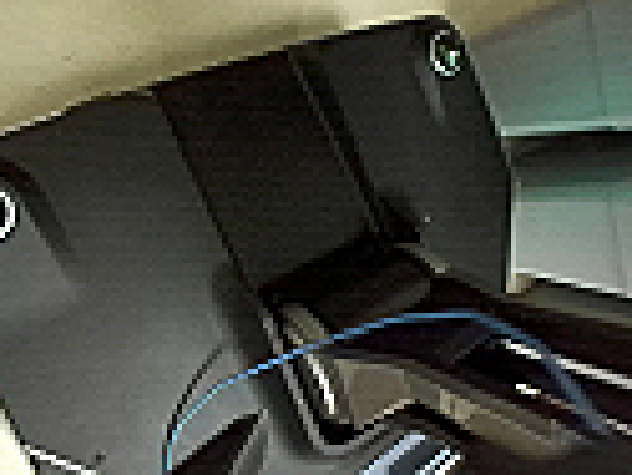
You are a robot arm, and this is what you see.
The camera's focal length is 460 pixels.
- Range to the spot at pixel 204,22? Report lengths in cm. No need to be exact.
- 74 cm
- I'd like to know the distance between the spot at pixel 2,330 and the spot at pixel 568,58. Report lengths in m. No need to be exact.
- 0.82 m
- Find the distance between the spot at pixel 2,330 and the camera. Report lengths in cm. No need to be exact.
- 39 cm
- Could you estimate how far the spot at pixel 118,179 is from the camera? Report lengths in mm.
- 430 mm
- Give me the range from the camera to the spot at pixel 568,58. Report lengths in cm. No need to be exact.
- 71 cm
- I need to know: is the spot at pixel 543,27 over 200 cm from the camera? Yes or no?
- no
